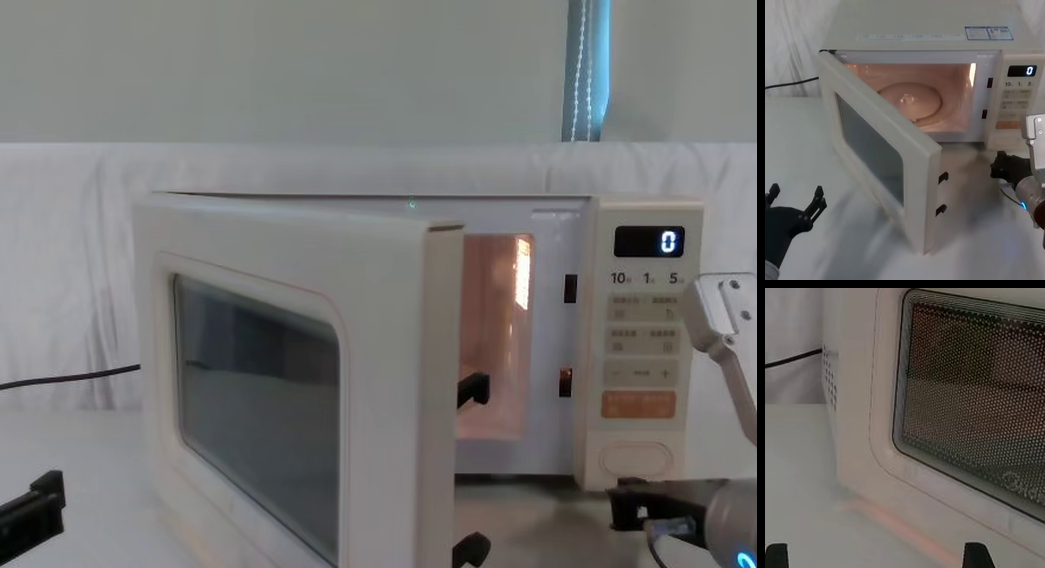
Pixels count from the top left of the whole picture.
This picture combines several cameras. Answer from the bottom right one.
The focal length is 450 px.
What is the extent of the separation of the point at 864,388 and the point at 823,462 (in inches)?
5.78

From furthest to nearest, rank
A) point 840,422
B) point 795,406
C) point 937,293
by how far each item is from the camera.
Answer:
point 795,406 > point 840,422 > point 937,293

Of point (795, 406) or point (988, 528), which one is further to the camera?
point (795, 406)

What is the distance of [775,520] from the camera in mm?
394

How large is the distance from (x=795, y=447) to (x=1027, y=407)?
0.999ft

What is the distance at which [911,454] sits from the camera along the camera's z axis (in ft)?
1.168

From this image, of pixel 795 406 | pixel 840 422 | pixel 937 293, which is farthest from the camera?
pixel 795 406

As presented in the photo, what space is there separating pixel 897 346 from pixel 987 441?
0.095 metres

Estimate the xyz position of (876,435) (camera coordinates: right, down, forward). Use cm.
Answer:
(-2.4, 0.6, 37.4)

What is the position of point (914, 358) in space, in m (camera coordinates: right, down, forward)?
(0.006, -0.051, 0.330)

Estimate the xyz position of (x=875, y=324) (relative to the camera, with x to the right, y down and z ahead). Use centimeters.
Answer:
(-2.3, -7.9, 34.1)

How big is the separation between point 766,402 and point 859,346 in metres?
0.347

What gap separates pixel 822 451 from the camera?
51.1 centimetres

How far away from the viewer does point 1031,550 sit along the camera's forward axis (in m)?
0.306

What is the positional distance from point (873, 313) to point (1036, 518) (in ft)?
0.609

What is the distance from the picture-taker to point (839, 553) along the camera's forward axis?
0.367 metres

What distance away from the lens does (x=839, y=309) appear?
0.374 meters

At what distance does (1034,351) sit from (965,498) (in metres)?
0.116

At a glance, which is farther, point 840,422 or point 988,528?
point 840,422

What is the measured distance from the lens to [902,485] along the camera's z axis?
1.205 feet

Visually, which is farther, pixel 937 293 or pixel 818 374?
pixel 818 374

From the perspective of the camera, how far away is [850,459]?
0.408 meters

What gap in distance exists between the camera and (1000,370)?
29.3 centimetres
